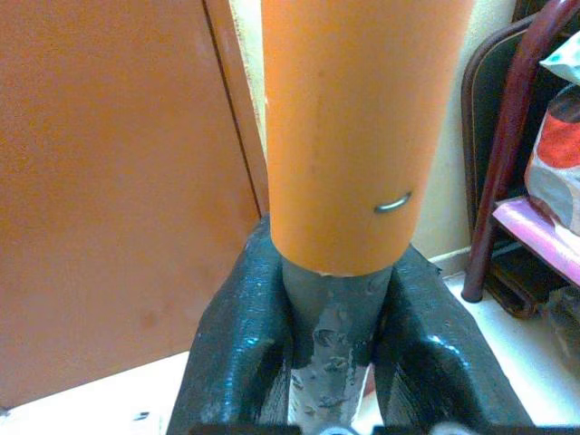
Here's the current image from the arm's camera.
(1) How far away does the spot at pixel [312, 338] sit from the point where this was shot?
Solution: Close to 2.8 inches.
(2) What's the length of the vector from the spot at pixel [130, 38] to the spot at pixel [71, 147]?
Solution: The distance is about 8.3 inches.
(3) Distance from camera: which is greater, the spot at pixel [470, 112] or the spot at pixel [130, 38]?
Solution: The spot at pixel [470, 112] is further away.
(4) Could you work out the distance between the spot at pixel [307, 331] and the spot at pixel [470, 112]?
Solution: roughly 31.0 inches
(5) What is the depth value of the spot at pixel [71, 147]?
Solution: Around 24.4 inches.
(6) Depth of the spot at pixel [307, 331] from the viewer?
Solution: It's 2.8 inches away.
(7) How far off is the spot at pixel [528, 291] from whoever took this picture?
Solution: Approximately 33.3 inches.
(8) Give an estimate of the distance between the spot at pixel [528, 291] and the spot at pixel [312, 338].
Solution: 37.5 inches or so.
